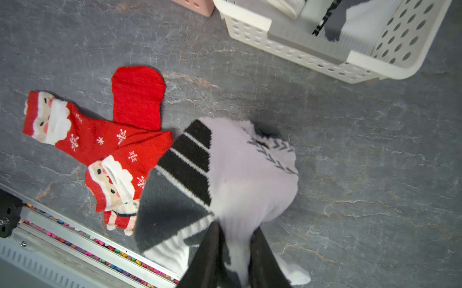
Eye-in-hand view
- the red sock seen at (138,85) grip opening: 7.8 cm
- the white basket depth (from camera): 16.3 cm
